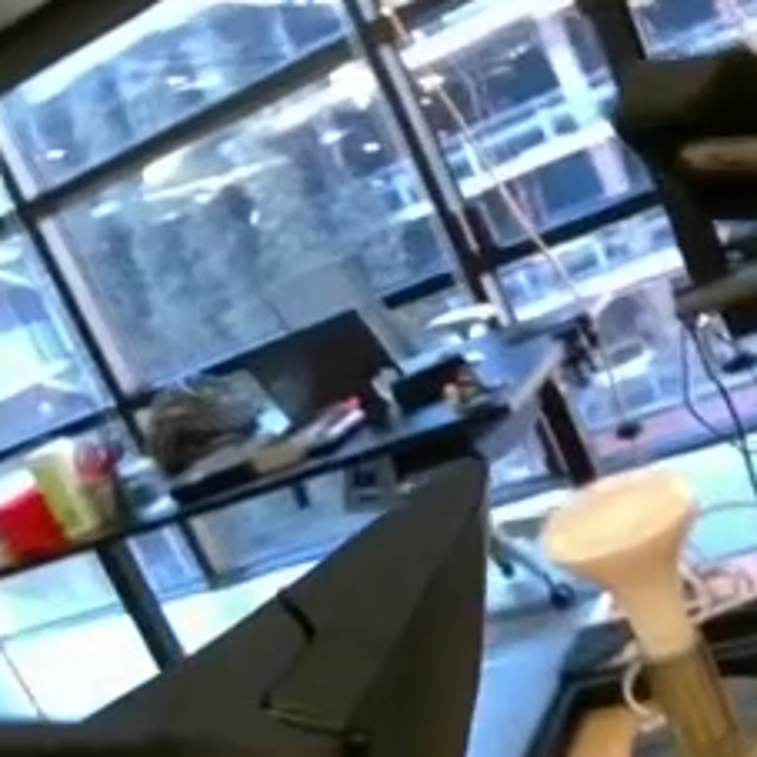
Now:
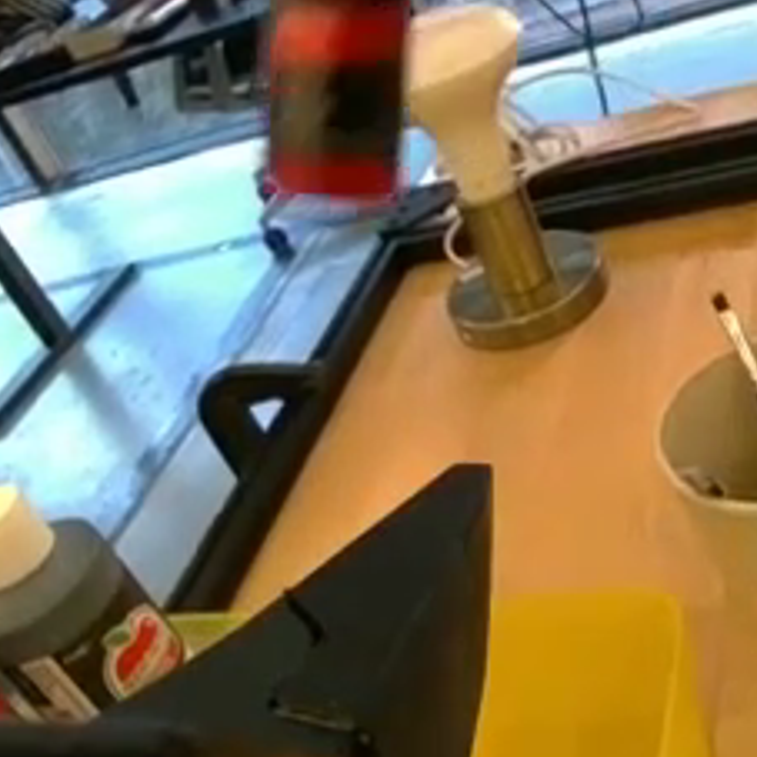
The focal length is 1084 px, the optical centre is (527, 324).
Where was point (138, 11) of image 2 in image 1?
[318, 427]
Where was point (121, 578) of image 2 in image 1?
out of view
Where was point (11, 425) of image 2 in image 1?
out of view
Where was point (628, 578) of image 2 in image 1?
out of view
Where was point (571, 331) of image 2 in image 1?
out of view
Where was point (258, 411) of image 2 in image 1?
out of view
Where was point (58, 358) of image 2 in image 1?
out of view
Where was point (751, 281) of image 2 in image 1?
out of view
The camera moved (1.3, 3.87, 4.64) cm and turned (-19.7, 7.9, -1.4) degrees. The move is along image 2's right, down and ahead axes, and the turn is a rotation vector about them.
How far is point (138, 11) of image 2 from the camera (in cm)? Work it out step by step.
In image 1: (318, 427)
Lens distortion: small
Without the rotation = (318, 427) rotated by (19.7, -7.9, 1.4) degrees = (150, 37)
Parallax in y = 37 - 11 = 26 px
Pixels from centre = 37 - 324 = -287 px
Depth = (focal length · move down - pixels from centre · move ahead) / parallax = (1084 · 3.87 - (-287) · 4.64) / 26 = (4195.08 - (-1331.68)) / 26 = 5526.76 / 26 = 212.6 cm
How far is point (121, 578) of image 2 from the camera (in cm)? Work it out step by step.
In image 1: out of view, so can't triangulate
Depth ≈ 34.3 cm
